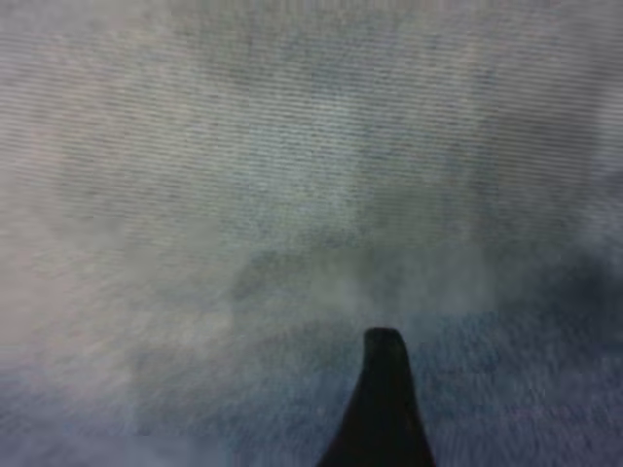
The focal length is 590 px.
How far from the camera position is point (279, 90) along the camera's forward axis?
14.0 centimetres

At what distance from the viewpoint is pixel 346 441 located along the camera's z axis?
8.5 centimetres

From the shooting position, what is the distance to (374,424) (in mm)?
89

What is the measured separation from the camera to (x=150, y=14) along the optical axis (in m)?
0.14
